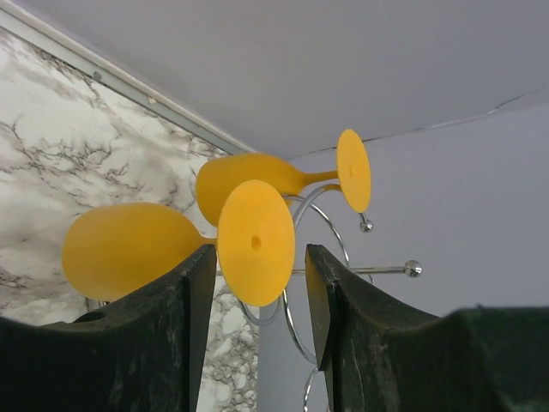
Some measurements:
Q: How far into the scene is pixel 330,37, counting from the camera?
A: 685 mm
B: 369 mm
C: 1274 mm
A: B
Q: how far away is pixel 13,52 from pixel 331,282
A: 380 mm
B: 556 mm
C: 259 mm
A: A
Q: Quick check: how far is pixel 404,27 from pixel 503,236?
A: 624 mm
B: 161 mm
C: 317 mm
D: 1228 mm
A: C
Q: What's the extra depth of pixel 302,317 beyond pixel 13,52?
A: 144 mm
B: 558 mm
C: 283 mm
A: C
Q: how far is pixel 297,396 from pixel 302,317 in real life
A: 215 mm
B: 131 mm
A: B
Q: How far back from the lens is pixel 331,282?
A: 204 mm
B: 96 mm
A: B
